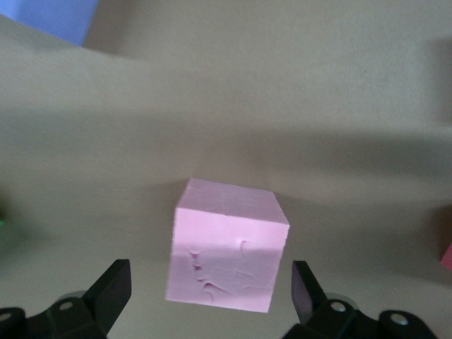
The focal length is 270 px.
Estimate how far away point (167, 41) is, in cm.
18.0
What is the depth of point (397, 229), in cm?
21.5
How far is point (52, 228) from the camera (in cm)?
21.3
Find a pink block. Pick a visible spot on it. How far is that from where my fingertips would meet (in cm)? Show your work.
Where the fingertips would meet: at (211, 276), depth ~ 16.4 cm
Pink block: at (227, 247), depth ~ 15.3 cm
Ahead = object depth - fingertip depth = 15.3 - 16.4 = -1.1 cm
Right of the fingertips ~ 1.0 cm
Down from the fingertips ~ -2.0 cm
Total distance = sqrt(ahead**2 + right**2 + down**2) = sqrt((-1.1)**2 + 1.0**2 + (-2.0)**2) = 2.5 cm
